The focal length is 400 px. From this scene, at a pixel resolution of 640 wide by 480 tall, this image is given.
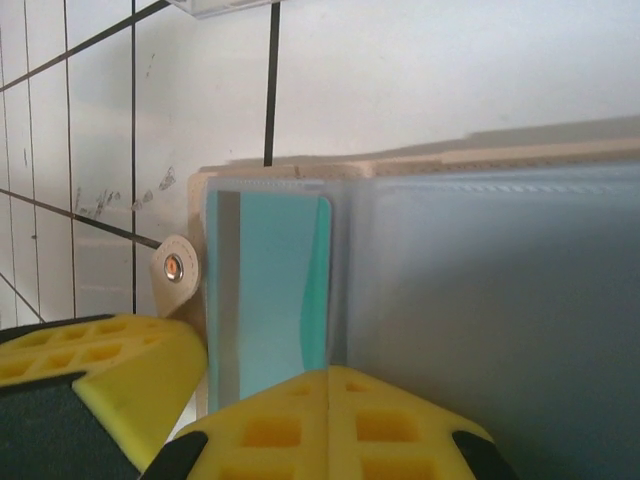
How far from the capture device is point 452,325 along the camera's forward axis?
0.081m

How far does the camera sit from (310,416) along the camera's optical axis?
2.69 inches

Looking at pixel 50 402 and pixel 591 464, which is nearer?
pixel 591 464

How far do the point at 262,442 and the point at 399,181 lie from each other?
0.195ft

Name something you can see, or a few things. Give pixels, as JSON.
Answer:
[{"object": "clear sleeve", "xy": [500, 301]}]

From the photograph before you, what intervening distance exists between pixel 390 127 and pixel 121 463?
116mm

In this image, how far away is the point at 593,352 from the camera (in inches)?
2.54

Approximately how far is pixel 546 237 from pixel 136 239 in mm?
178

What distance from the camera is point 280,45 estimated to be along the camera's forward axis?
114 mm

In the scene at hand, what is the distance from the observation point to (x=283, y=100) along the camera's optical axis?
114mm

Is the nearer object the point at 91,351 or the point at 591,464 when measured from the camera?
the point at 591,464

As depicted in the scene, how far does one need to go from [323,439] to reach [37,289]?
0.373m

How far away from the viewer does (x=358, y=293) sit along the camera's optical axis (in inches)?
3.79

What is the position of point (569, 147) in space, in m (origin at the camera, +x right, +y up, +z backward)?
(0.043, 0.017, -0.067)

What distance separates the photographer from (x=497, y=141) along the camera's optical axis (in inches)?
2.96

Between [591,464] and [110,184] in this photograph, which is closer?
[591,464]

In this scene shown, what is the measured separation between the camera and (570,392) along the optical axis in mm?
67

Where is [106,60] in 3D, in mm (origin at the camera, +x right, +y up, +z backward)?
(-110, 94, -201)
